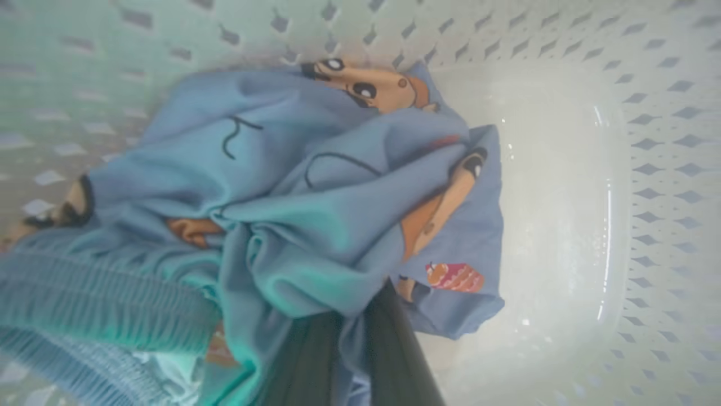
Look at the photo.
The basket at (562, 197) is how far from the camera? 149 millimeters
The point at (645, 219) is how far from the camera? 144 millimeters
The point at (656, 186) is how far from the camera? 137 millimeters
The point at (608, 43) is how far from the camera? 120 millimeters
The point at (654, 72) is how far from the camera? 120 millimeters
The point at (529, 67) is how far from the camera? 132 millimeters
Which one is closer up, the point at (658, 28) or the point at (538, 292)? The point at (658, 28)
